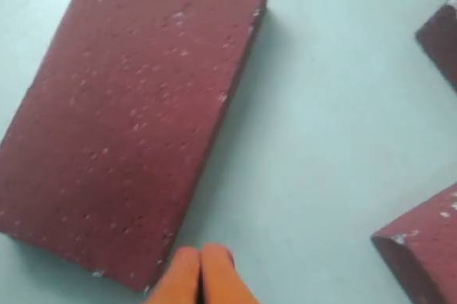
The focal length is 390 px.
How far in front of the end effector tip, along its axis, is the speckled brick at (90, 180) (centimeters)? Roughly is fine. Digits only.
12
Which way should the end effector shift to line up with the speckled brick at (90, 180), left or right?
left
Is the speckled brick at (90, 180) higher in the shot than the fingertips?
yes
